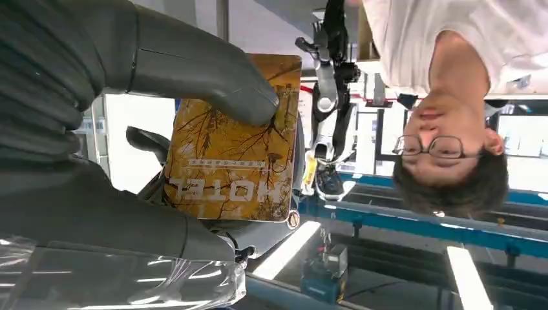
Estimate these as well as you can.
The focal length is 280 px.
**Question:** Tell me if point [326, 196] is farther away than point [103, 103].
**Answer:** No.

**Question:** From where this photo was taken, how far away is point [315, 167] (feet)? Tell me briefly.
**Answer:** Point [315, 167] has a depth from the camera of 6.3 ft.

